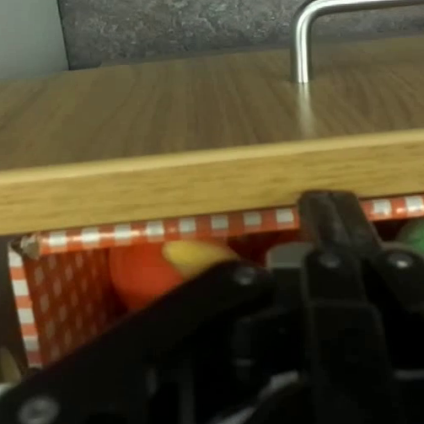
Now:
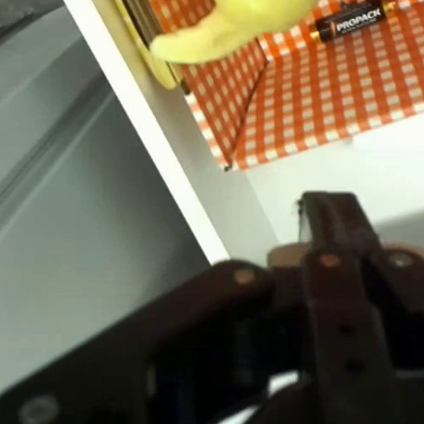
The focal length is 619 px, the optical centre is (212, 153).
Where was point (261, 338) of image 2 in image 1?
on the gripper
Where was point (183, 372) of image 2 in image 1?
on the gripper
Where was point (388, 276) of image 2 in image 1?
on the gripper
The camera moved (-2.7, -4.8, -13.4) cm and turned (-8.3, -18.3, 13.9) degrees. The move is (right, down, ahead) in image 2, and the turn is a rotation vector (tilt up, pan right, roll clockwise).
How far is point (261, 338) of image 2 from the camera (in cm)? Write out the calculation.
In image 1: it moves with the camera, so can't triangulate
Estimated depth ~ 12.2 cm
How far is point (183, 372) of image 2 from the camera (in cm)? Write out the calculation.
In image 1: it moves with the camera, so can't triangulate
Estimated depth ~ 10.3 cm
